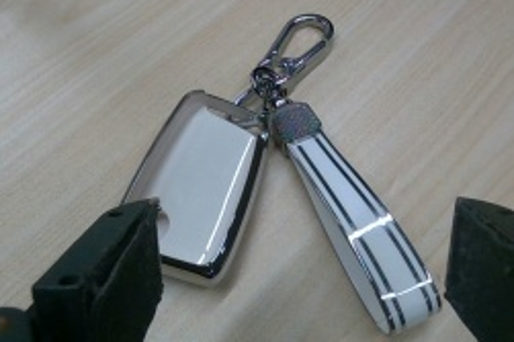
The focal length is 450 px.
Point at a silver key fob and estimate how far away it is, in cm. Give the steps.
Position in the image: (199, 173)
Edge pixels: (140, 167), (249, 207)
Size in pixels = √((249 - 140)² + (207 - 167)²) = 116 px
Actual size ≈ 4.1 cm
Distance from the camera = focal length · actual size / size in pixels = 450 · 4.1 / 116 = 15.9 cm
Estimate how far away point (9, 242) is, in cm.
15.9
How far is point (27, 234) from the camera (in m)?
0.16
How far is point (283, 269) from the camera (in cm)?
15.2
